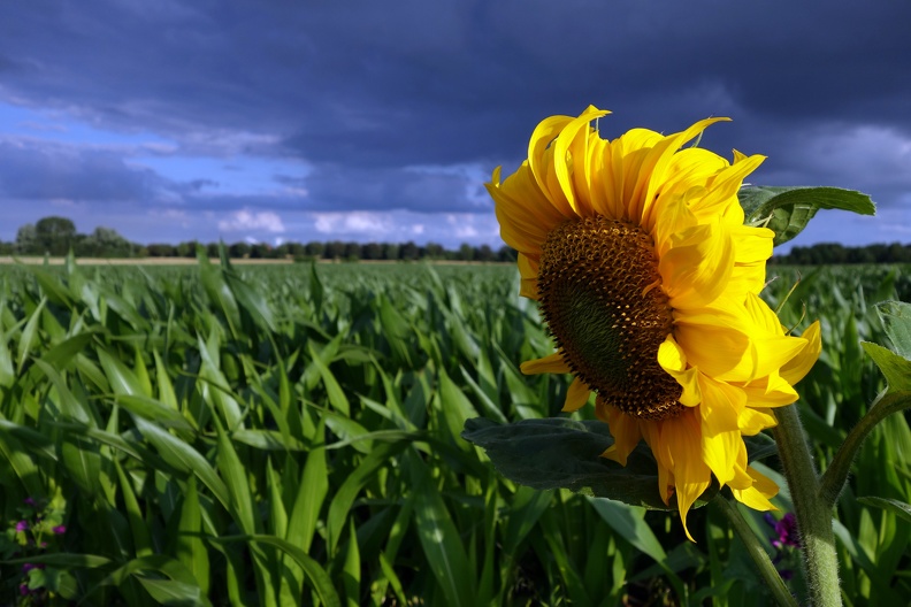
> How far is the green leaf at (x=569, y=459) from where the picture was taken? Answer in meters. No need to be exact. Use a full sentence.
The z-distance from the camera to the green leaf at (x=569, y=459) is 0.57 meters.
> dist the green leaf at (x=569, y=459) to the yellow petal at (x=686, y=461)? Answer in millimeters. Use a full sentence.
The 3D distance between the green leaf at (x=569, y=459) and the yellow petal at (x=686, y=461) comes to 74 millimeters.
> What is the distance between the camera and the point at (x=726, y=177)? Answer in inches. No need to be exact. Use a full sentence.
In this image, the depth of the point at (x=726, y=177) is roughly 19 inches.
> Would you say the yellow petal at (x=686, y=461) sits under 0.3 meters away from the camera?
no
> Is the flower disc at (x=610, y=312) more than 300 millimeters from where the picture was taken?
yes
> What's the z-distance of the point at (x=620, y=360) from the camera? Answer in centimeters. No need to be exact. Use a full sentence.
The z-distance from the camera to the point at (x=620, y=360) is 52 centimeters.
